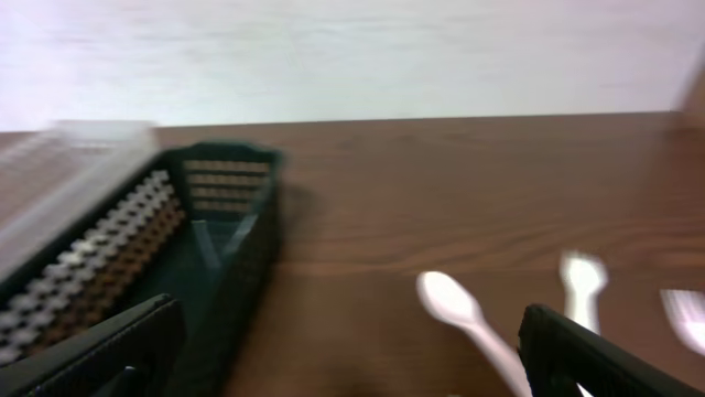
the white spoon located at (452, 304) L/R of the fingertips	Right
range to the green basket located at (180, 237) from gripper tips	31.4 cm
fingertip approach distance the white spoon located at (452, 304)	14.5 cm
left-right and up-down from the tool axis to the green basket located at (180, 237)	17.2 cm to the left and 11.5 cm down
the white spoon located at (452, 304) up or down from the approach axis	Down
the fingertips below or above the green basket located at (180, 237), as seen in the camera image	Below
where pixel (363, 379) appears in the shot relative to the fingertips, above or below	Below
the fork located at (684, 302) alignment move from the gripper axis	26.0 cm to the right and 11.8 cm down
